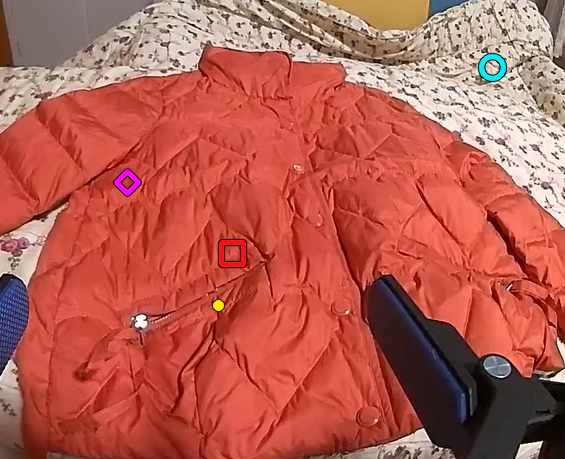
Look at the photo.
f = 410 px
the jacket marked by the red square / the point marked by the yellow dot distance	53mm.
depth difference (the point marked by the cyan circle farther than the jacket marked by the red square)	815mm.
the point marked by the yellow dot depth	319mm.
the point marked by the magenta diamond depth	400mm.
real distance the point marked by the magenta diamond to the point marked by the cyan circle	1246mm.
